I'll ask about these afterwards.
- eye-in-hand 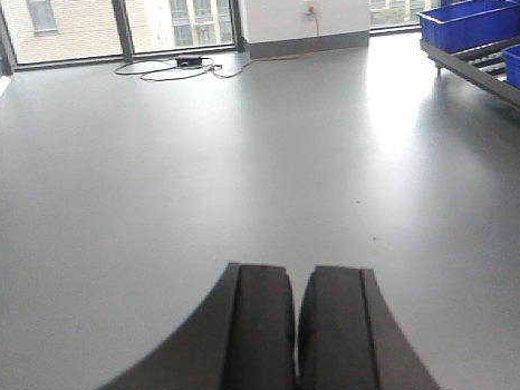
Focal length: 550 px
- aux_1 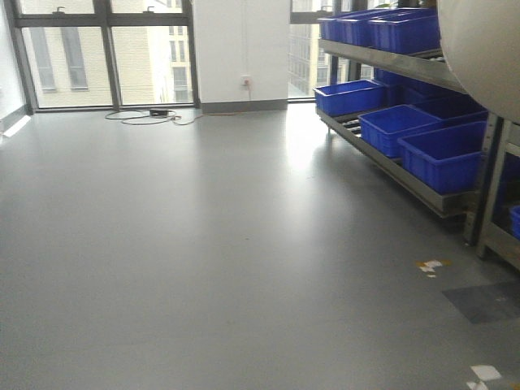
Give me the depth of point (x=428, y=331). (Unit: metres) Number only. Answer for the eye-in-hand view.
1.35
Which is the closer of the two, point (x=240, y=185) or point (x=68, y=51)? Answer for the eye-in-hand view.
point (x=240, y=185)
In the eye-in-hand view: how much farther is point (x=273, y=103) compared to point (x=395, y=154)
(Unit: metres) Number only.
0.68
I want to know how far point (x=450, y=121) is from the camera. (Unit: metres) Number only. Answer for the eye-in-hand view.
2.51
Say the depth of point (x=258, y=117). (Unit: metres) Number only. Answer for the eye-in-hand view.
2.76
